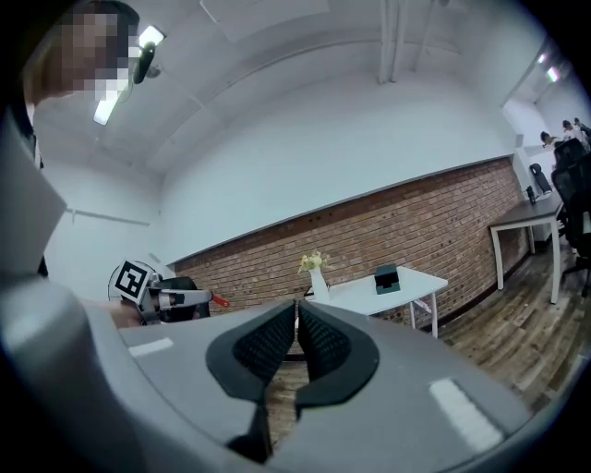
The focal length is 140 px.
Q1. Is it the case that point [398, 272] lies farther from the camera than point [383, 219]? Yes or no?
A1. No.

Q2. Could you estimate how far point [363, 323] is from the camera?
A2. 6.8 centimeters.

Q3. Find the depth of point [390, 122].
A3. 101.9 centimeters.

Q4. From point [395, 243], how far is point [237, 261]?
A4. 159.9 centimeters.

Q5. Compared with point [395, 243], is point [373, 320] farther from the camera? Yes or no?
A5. No.

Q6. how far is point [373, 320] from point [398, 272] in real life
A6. 113.6 centimeters.

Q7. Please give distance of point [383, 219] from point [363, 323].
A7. 128.2 centimeters.

